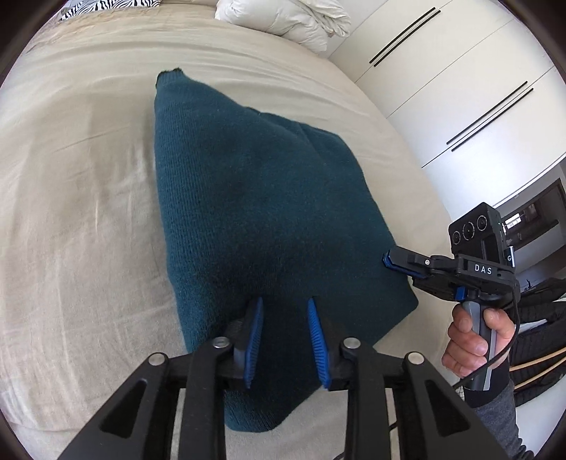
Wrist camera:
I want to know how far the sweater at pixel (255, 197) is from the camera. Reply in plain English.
Close to 5 inches.
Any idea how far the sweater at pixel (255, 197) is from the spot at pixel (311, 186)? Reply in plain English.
~2 inches
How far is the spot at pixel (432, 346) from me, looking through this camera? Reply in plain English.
I'd estimate 10 inches.
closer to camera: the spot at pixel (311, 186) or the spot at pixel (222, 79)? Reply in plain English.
Looks like the spot at pixel (311, 186).
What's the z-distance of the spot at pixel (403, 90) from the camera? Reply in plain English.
Close to 41 inches.
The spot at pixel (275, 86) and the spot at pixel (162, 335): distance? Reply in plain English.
The distance is about 14 inches.
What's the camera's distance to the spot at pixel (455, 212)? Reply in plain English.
Somewhere near 42 inches.
